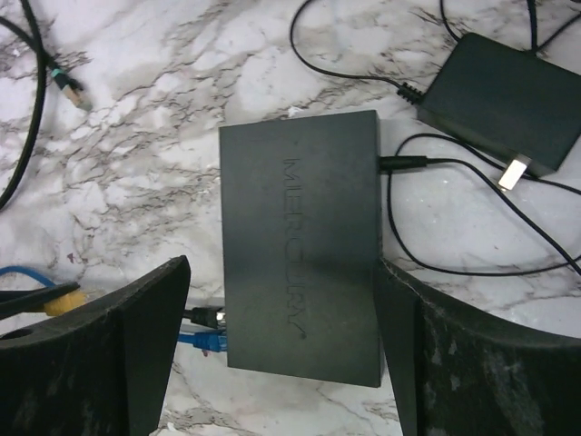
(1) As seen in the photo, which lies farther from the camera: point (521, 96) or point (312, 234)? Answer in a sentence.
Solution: In terms of distance to the camera, between point (521, 96) and point (312, 234) the larger belongs to point (312, 234).
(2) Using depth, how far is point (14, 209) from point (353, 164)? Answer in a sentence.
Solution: The vector from point (14, 209) to point (353, 164) has a length of 32.8 centimeters.
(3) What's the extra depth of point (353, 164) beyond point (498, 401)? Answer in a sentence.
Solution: How much farther point (353, 164) is than point (498, 401) from the camera: 14.4 centimeters.
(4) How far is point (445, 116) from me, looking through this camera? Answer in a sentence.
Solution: Point (445, 116) has a depth from the camera of 17.9 centimeters.
